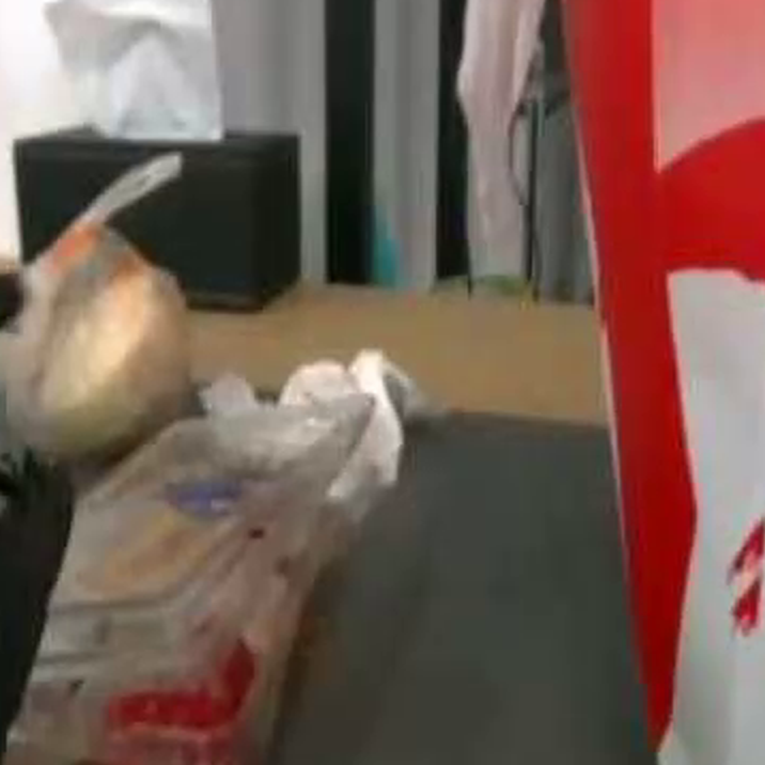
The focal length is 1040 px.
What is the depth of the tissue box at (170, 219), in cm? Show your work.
True span ≈ 22.6 cm
Edge pixels: (19, 218), (299, 221)
Apparent span = sqrt((299 - 19)^2 + (221 - 218)^2) = 280 px
Distance from the camera = focal length * true span / apparent span = 1040 * 22.6 / 280 = 83.9 cm
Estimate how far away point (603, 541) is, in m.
0.48
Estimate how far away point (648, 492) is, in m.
0.30
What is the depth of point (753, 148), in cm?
24.5
